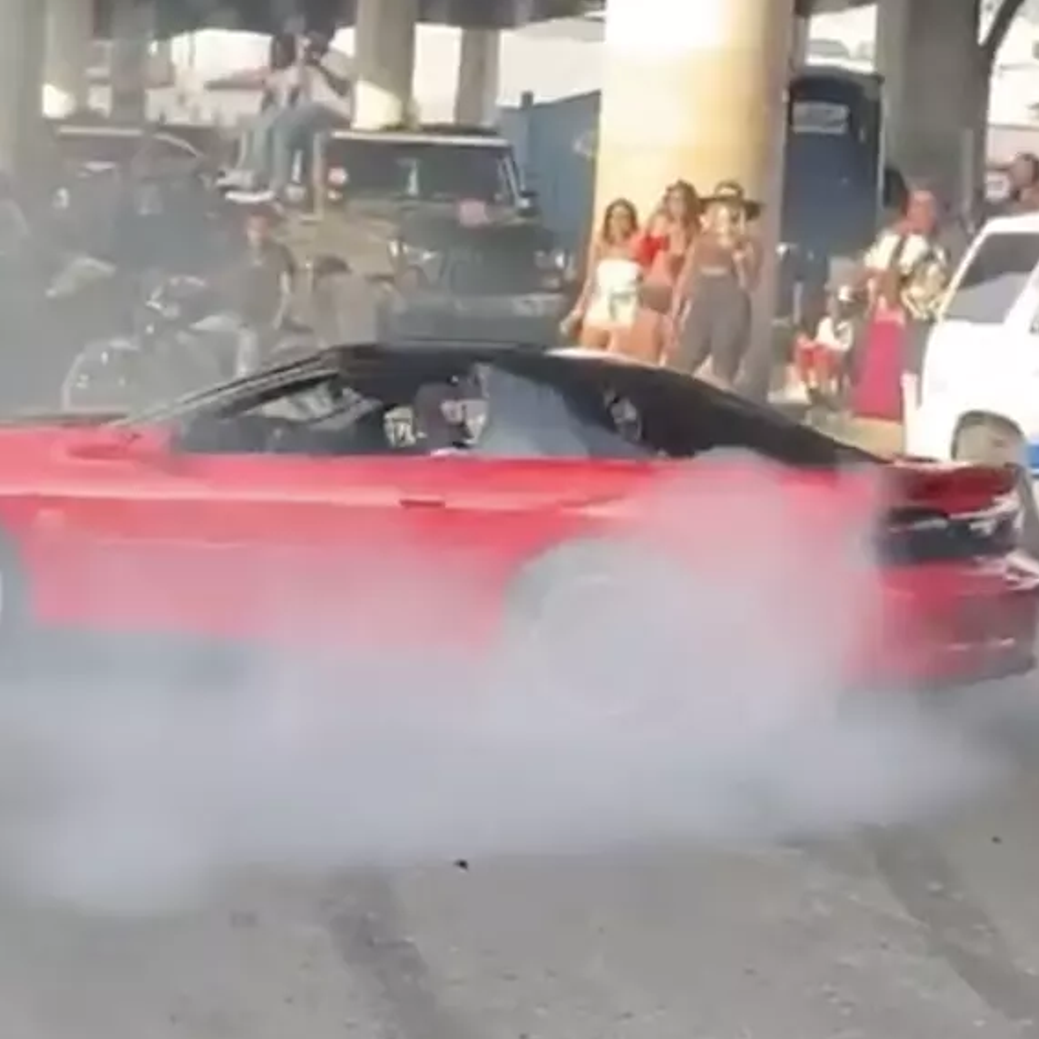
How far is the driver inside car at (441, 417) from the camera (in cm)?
1094.5
